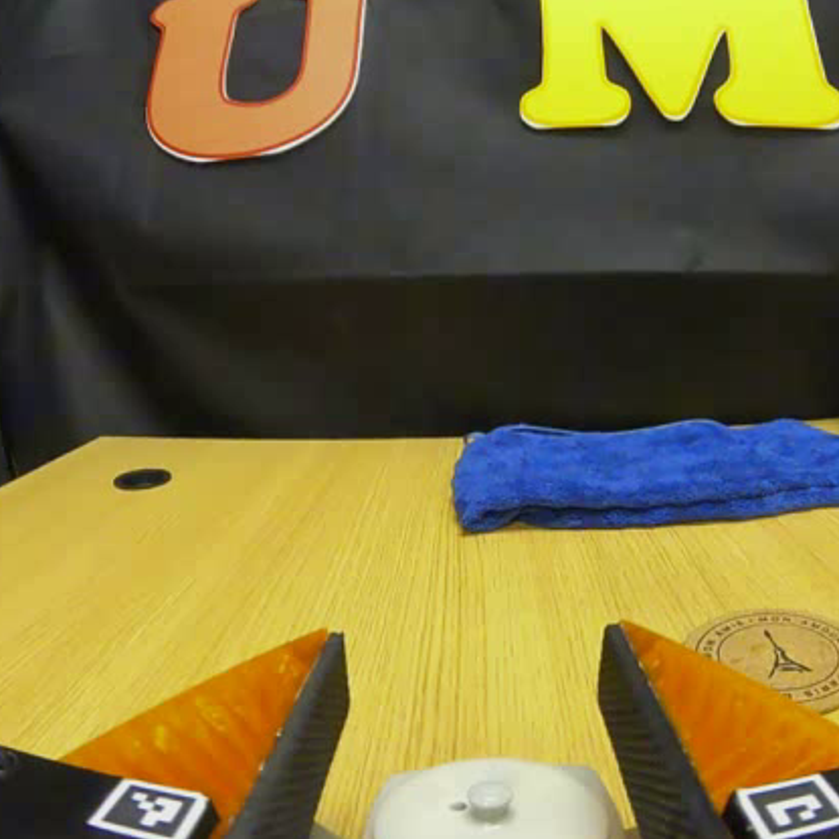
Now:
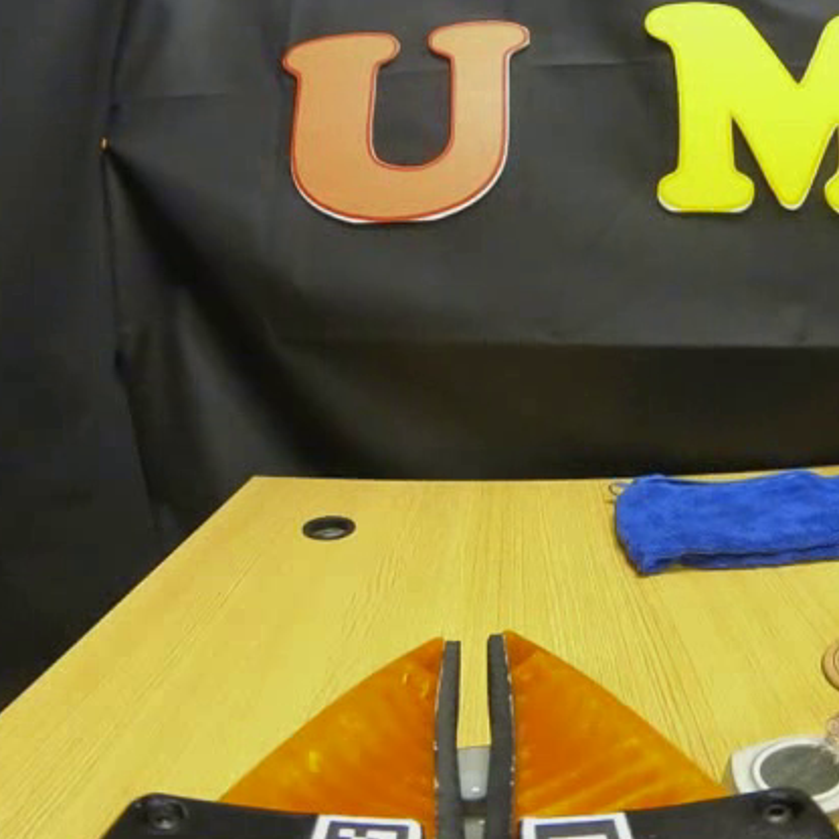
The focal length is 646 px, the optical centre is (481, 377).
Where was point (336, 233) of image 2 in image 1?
[183, 173]
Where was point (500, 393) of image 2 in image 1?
[349, 338]
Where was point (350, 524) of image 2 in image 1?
[165, 476]
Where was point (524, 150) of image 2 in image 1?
[378, 77]
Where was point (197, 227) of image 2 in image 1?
[60, 182]
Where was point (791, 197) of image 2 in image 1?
[675, 107]
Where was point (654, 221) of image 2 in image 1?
[518, 141]
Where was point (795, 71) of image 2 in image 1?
out of view
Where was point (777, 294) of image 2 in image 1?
[665, 215]
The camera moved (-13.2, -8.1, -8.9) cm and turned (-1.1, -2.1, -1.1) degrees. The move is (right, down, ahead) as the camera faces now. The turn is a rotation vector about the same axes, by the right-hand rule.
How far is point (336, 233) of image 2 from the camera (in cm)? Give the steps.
Match in image 1: (183, 173)
Lens distortion: too large to triangulate
Estimated depth ≈ 74.5 cm
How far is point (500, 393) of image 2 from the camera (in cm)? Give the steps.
Match in image 1: (349, 338)
Lens distortion: small
With the camera's turn undone = (349, 338) rotated by (1.1, 2.1, 1.1) degrees = (374, 324)
Shift in x = 374 - 500 = -126 px
Pixels from centre = 374 - 481 = -107 px
Depth = (focal length · move right - pixels from centre · move ahead) / shift = (646 · (-13.2) - (-107) · (-8.9)) / (-126) = (-8527.2 - 952.3) / (-126) = -9479.5 / (-126) = 75.2 cm
